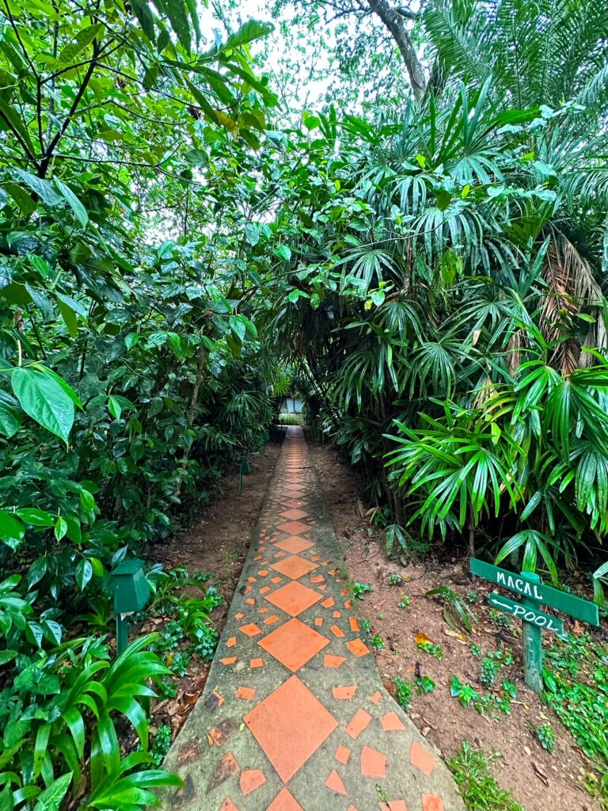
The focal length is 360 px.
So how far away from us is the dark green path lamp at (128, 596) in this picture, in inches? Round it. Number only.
48
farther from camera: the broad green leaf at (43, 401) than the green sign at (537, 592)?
no
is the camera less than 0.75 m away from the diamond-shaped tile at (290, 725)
no
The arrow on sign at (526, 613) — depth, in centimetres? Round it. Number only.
130
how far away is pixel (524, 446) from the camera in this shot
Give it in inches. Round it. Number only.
63
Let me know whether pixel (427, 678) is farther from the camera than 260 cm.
no
